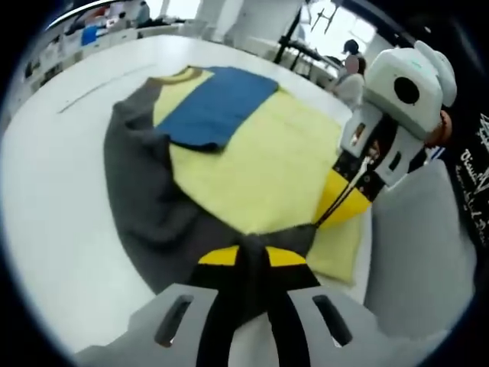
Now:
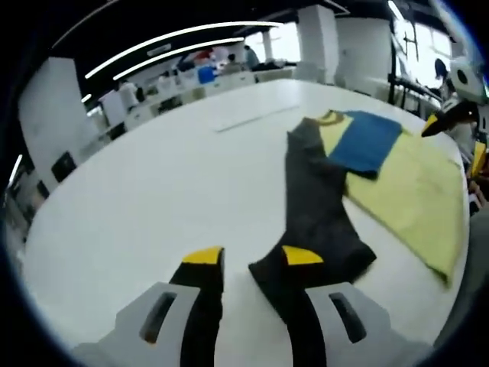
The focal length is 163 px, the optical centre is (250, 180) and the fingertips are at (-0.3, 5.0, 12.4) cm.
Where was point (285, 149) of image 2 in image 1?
[108, 126]
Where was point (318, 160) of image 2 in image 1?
[137, 134]
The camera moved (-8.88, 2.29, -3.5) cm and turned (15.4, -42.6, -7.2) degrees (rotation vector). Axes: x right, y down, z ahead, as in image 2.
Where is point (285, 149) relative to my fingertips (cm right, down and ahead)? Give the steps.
In image 1: (108, 126)
Lens distortion: too large to triangulate
Estimated depth ≈ 28.3 cm
Right of the camera ≈ 6.2 cm
Down from the camera ≈ -5.5 cm
From the fingertips = (right, down, depth) - fingertips = (6.2, -5.5, 28.3) - (-0.3, 5.0, 12.4) = (6.5, -10.5, 15.9) cm
Between the fingers? no
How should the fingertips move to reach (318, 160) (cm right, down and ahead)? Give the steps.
In image 1: (137, 134)
Lens distortion: too large to triangulate
Estimated depth ≈ 22.9 cm
Right of the camera ≈ 10.2 cm
Down from the camera ≈ -3.1 cm
From the fingertips = (right, down, depth) - fingertips = (10.2, -3.1, 22.9) - (-0.3, 5.0, 12.4) = (10.5, -8.1, 10.5) cm
Between the fingers? no
